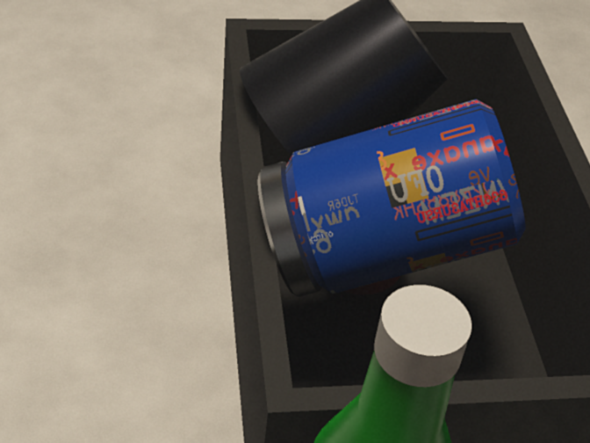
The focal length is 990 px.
Estimate the real-world distance between the jar near 392,200 and the cup near 342,76. -> 9.7 centimetres
I'm checking: the jar near 392,200 further than 110 centimetres from the camera? Write 1 for yes and 0 for no. -> 0
Can you tell how far point 467,105 is from the camera? -> 48.9 centimetres
is the camera less than 68 centimetres away from point 271,381
Write 1 for yes and 0 for no. -> 1
